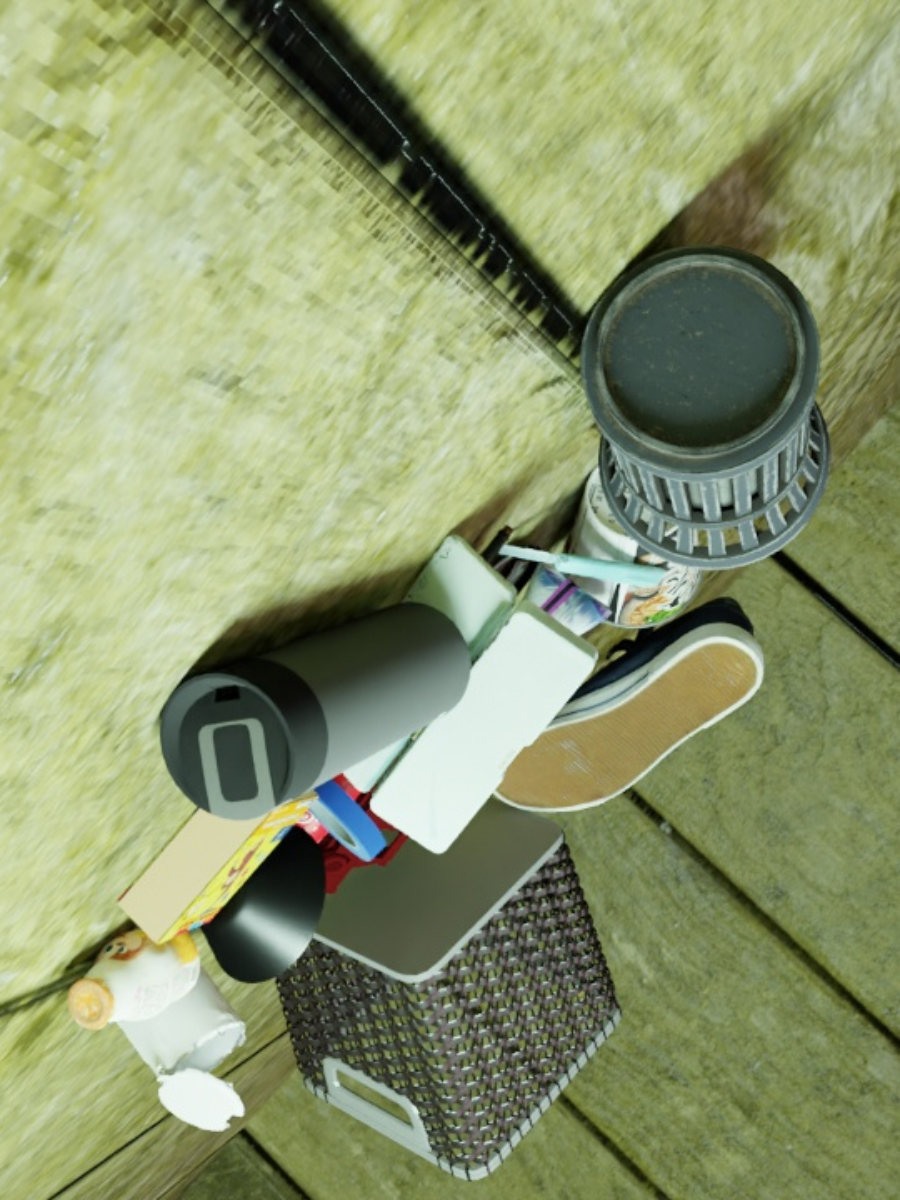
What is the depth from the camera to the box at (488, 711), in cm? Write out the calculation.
Edge pixels: (536, 608), (372, 811)
Physical size across the line of sight ≈ 17.9 cm
Size in the image = √((536 - 372)² + (811 - 608)²) = 261 px
Focal length ≈ 1530 px
Depth = focal length · physical size / size in the image = 1530 · 17.9 / 261 = 104.9 cm
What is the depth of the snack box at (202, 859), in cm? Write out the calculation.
Edge pixels: (298, 798), (166, 942)
Physical size across the line of sight ≈ 13.7 cm
Size in the image = √((298 - 166)² + (942 - 798)²) = 195 px
Depth = focal length · physical size / size in the image = 1530 · 13.7 / 195 = 107.5 cm
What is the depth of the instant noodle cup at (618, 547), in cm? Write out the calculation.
Edge pixels: (582, 489), (693, 598)
Physical size across the line of sight ≈ 13.1 cm
Size in the image = √((693 - 582)² + (598 - 489)²) = 156 px
Depth = focal length · physical size / size in the image = 1530 · 13.1 / 156 = 128.5 cm
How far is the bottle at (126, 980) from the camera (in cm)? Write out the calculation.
Edge pixels: (67, 1006), (197, 949)
Physical size across the line of sight ≈ 10.1 cm
Size in the image = √((197 - 67)² + (1006 - 949)²) = 142 px
Depth = focal length · physical size / size in the image = 1530 · 10.1 / 142 = 108.8 cm
